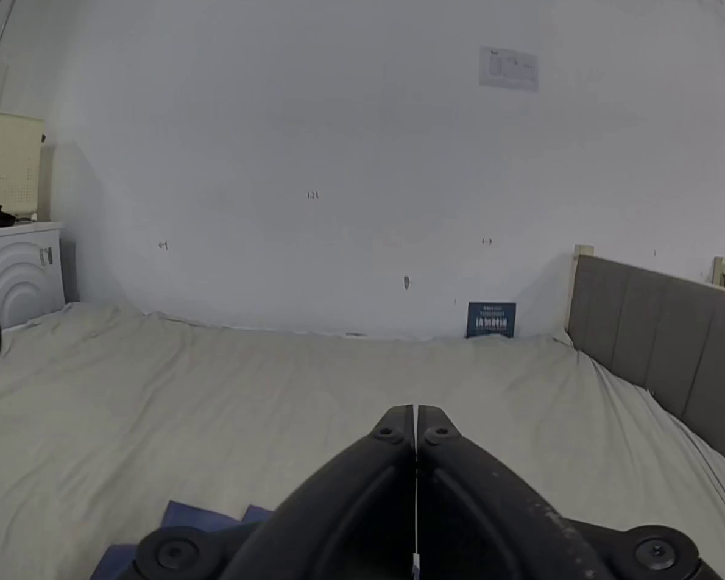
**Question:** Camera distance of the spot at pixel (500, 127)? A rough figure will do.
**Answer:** About 1.03 m.

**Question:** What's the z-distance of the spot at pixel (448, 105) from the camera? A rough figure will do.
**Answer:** About 1.04 m.

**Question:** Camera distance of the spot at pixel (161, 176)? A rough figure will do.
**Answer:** About 1.21 m.

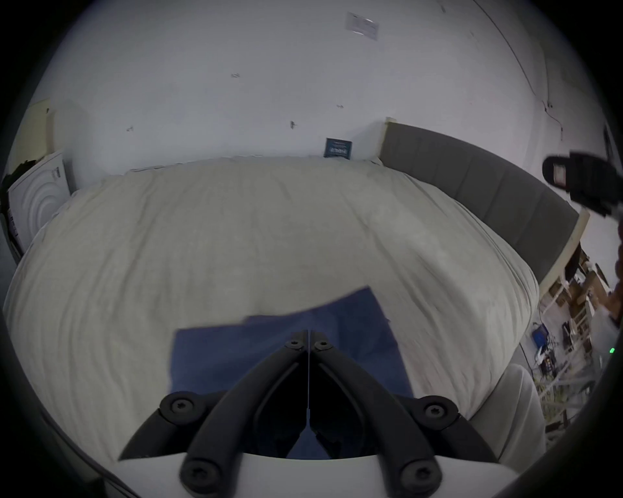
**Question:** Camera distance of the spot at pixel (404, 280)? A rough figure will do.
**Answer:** About 0.29 m.

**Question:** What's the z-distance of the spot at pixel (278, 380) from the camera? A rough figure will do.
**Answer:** About 0.06 m.

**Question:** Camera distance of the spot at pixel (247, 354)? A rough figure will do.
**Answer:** About 0.16 m.

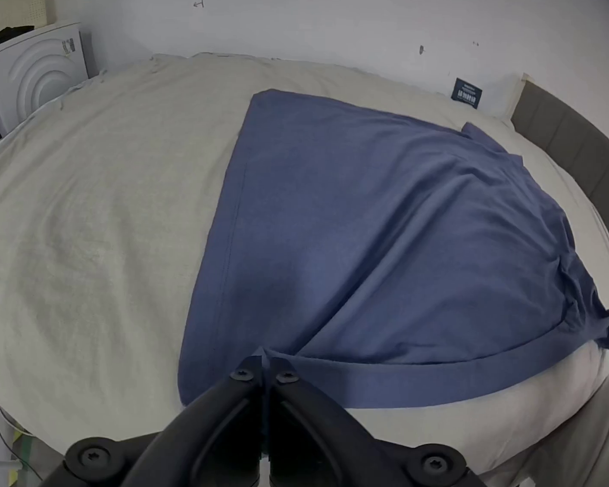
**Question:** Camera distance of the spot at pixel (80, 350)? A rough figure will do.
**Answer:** About 0.10 m.

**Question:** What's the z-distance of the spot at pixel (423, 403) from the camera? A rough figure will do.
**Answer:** About 0.14 m.

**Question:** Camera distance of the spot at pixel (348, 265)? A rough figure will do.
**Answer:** About 0.19 m.

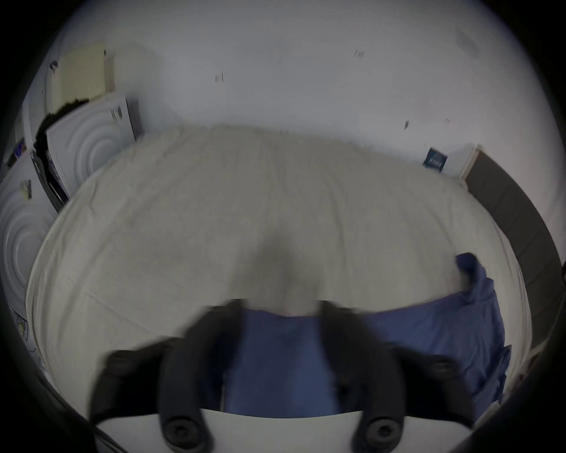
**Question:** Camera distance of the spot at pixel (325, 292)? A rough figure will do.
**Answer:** About 0.20 m.

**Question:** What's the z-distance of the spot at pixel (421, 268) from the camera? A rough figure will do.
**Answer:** About 0.23 m.

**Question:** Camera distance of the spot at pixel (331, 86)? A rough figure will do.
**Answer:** About 0.57 m.

